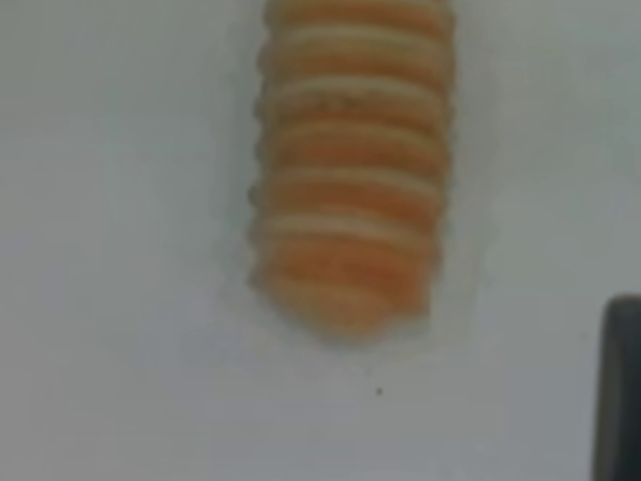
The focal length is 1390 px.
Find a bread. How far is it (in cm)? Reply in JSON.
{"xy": [349, 198], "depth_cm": 41.4}
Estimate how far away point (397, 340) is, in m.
0.436
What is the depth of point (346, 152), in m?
0.421
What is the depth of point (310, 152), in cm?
42.3
